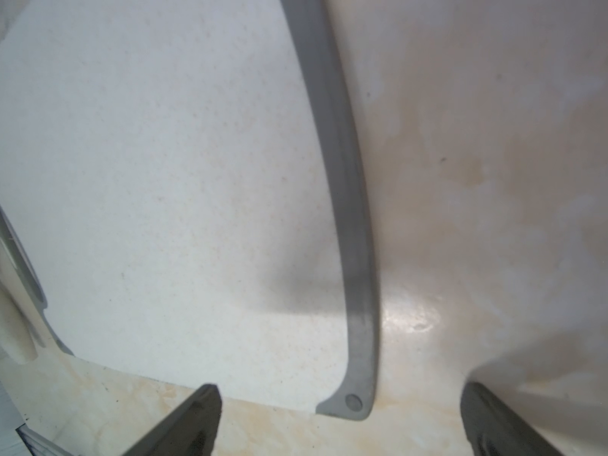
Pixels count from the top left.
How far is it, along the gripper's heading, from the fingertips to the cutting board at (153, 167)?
Roughly 0.057 metres.
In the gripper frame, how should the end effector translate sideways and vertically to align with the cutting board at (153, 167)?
Left: 0.089 metres / up: 0.061 metres.
